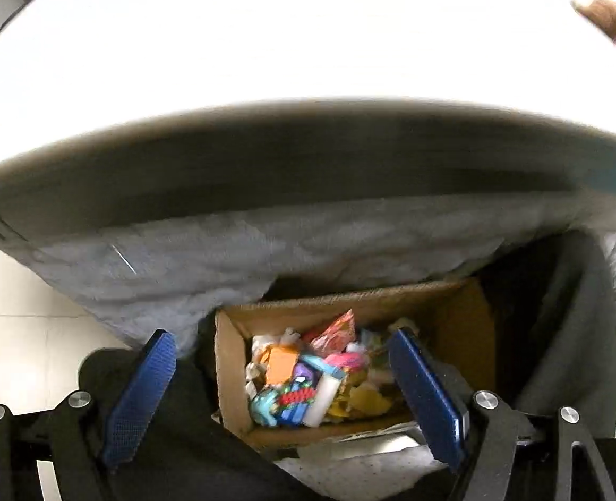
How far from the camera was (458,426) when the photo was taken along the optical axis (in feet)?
0.22

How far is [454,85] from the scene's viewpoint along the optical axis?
0.11m

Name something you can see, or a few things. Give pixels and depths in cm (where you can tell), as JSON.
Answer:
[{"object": "grey quilted cover", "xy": [203, 256], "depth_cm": 19.7}, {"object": "white table", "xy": [282, 39], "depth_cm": 10.9}, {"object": "trash", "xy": [314, 379], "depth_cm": 57.1}, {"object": "cardboard box", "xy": [229, 373]}]

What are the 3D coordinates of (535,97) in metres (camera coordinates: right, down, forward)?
(0.107, -0.070, 0.112)

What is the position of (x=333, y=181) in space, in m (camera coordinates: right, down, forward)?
(0.012, -0.032, 0.148)

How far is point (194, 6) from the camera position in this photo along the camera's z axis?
0.406 ft

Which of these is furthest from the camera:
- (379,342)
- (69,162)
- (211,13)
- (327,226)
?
(379,342)

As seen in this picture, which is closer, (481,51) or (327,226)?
(481,51)

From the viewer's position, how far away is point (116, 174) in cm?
11.3

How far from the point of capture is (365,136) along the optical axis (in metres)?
0.12

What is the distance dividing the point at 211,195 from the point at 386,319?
49.8cm

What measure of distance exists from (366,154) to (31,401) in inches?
47.93

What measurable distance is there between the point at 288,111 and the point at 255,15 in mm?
64

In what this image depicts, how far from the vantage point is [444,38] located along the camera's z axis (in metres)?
0.12

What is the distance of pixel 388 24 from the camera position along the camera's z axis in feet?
0.40

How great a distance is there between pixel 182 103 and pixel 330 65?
5.3 cm

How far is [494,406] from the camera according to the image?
6.8 cm

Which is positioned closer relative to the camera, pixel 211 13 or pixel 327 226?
pixel 211 13
